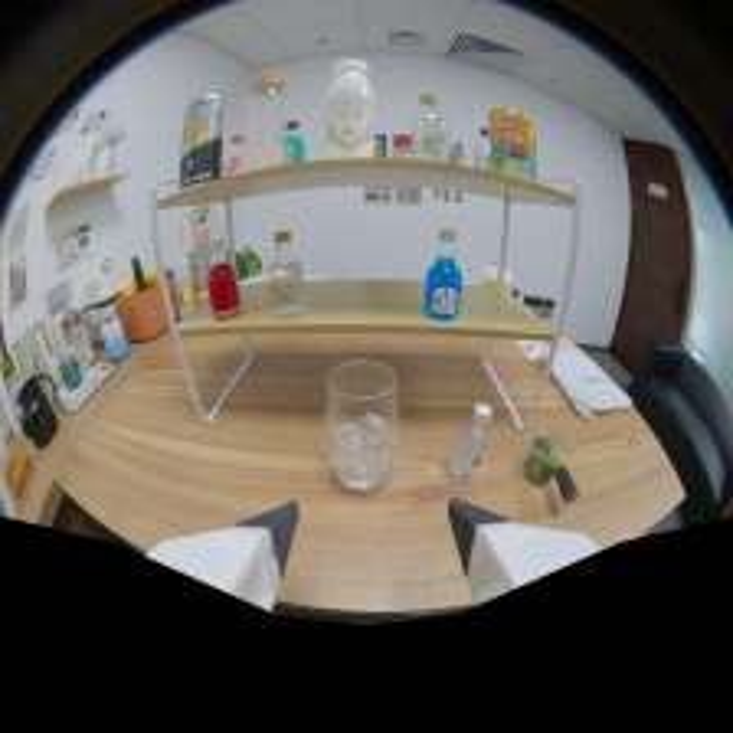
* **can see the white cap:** yes
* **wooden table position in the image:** [197, 476]
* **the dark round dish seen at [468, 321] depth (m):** dark round dish not found
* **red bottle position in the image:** [224, 289]
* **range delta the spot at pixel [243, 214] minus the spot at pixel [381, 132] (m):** 0.325
